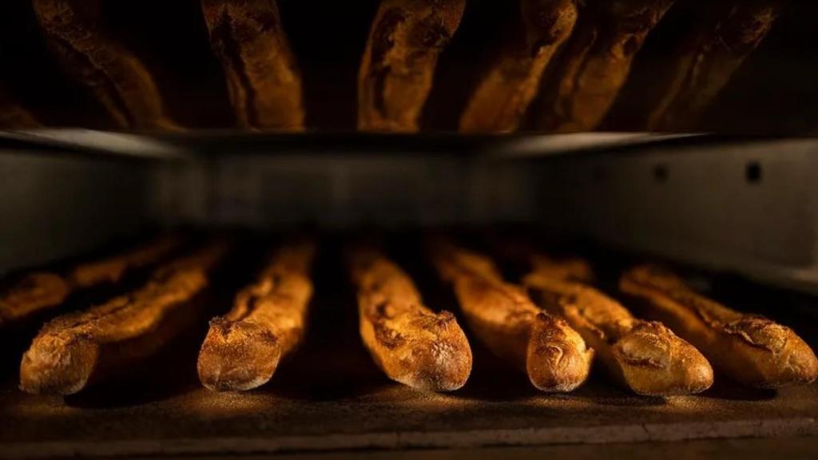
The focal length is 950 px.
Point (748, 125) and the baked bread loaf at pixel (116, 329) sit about 22.8 in from each other.
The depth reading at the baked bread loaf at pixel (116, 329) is 31.6 in.
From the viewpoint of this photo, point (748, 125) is 33.4 in away.
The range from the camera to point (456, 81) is 32.0 in.
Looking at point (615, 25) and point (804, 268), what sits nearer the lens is point (615, 25).
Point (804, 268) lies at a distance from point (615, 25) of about 17.1 in.
